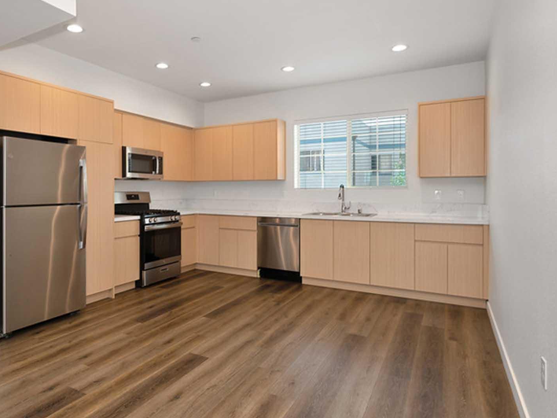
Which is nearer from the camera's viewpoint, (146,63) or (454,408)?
(454,408)

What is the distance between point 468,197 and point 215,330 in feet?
11.0

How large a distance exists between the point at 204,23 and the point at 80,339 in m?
2.93

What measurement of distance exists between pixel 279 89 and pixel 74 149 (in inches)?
130

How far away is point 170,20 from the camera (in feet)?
10.6

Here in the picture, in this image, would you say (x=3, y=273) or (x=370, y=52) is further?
(x=370, y=52)

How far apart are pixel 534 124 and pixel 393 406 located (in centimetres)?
165

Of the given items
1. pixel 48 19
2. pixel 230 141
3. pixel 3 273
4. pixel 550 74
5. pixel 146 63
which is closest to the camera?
pixel 550 74

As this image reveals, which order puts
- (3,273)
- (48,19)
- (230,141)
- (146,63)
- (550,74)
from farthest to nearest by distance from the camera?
(230,141), (146,63), (3,273), (48,19), (550,74)

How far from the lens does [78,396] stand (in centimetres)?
219

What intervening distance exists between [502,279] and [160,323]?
275 centimetres

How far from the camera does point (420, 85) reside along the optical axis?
516 cm

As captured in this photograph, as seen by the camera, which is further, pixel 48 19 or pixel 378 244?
pixel 378 244

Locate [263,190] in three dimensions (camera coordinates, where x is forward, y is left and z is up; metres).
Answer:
(6.03, 0.29, 0.30)

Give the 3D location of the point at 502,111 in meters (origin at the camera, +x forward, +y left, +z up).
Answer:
(3.10, -1.55, 0.71)

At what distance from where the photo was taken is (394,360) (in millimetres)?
3049

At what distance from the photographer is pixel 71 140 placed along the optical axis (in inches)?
145

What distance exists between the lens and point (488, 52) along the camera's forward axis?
4283 mm

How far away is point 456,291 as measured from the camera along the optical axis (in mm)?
4452

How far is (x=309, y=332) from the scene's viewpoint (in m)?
3.48

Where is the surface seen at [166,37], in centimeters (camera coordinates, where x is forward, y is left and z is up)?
(359, 111, 168)

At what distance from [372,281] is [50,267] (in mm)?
3485

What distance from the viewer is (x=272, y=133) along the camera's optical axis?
555cm
